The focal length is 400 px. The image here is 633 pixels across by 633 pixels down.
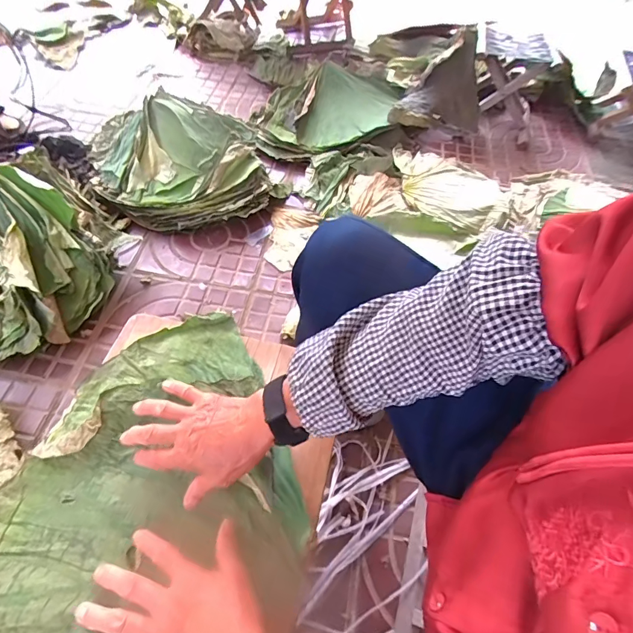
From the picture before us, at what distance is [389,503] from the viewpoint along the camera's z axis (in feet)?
2.342

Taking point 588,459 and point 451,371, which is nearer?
point 588,459

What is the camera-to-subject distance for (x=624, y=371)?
20.8 cm

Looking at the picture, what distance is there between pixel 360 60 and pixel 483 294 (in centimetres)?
145.4

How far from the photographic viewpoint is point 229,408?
41.1cm

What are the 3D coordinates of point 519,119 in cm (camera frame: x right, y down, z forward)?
(68.0, -65.9, 133.4)

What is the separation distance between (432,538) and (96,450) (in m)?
0.379

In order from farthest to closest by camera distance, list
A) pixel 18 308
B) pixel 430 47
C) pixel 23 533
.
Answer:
pixel 430 47 → pixel 18 308 → pixel 23 533

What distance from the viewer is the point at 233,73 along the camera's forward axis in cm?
145.9

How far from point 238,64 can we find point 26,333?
1.226m

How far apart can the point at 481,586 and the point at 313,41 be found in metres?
1.857

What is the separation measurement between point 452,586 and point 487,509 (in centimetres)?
6.1

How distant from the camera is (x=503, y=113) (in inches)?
52.61

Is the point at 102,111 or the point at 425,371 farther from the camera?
the point at 102,111

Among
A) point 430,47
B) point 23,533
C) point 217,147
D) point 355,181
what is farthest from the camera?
point 430,47

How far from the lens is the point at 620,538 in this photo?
0.188 metres

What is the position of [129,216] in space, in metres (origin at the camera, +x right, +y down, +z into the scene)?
(-0.481, -0.257, 1.026)

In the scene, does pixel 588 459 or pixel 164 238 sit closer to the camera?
pixel 588 459

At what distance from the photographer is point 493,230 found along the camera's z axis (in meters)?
1.078

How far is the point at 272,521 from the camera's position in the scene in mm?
429

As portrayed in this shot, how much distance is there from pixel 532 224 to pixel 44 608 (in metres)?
1.202

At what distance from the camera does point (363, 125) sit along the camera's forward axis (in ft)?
4.170

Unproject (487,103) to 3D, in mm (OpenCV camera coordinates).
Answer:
(565, -702, 1315)
